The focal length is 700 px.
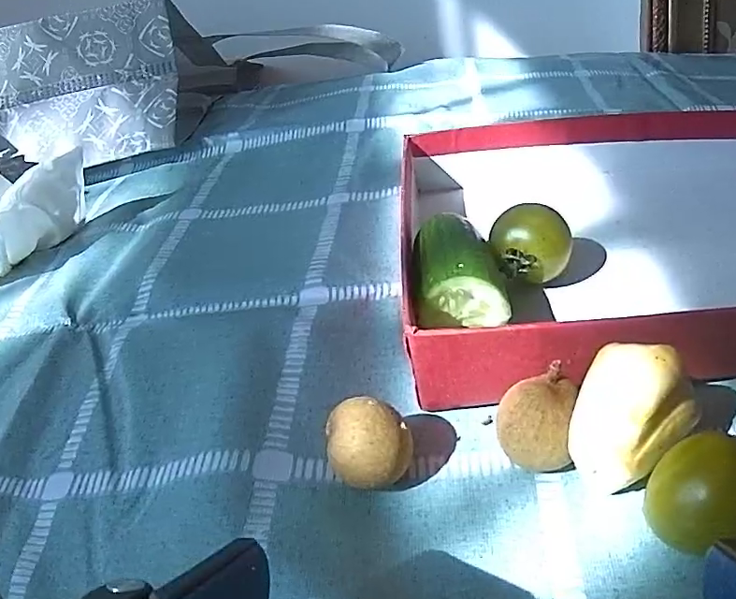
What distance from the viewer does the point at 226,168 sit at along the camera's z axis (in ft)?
1.528

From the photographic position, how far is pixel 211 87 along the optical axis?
2.028 feet

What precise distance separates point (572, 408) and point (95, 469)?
17.1 cm

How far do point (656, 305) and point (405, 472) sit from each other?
0.423ft

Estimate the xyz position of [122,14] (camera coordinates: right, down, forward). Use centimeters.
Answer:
(-18.5, -20.9, 46.0)

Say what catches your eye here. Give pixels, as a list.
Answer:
- red tray (698, 343)

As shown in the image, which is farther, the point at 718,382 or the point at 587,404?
the point at 718,382

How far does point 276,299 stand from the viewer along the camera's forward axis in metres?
0.315

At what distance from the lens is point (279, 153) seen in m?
0.467

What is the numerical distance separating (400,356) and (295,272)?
87 millimetres

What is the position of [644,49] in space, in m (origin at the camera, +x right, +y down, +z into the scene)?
(0.277, -0.269, 0.655)

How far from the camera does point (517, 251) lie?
271 millimetres

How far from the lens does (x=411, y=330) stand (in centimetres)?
22.0

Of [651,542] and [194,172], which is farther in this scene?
[194,172]

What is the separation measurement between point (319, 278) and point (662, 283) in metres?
0.153

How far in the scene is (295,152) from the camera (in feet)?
1.531

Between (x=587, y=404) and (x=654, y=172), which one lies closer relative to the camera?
(x=587, y=404)

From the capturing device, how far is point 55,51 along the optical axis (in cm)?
47.4
